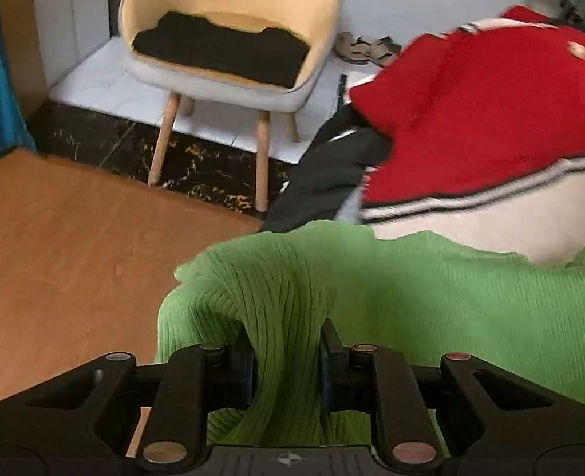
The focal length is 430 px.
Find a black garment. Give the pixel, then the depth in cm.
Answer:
(218, 46), 100.7 cm

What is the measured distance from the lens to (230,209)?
49.20 inches

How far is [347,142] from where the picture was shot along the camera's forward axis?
0.607 m

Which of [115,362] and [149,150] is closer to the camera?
[115,362]

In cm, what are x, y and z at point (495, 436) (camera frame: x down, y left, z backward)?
(3.4, -3.5, -6.2)

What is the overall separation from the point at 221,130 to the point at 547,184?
1.170m

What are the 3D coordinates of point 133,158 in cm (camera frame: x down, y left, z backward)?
(-25.2, 50.4, -129.6)

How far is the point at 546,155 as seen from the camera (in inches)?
14.92

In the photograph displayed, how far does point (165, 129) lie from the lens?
1.168 m

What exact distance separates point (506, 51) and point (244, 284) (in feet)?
1.481

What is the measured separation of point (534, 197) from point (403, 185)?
0.137 meters

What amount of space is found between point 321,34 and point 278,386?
3.728ft

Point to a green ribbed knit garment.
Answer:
[458, 307]

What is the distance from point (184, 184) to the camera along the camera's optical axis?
4.172 ft

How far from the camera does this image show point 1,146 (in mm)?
1134

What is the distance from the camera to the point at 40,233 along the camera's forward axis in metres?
1.065

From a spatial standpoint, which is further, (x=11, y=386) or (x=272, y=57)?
(x=272, y=57)

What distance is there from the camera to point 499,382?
8.5cm

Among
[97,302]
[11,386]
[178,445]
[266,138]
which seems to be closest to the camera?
[178,445]
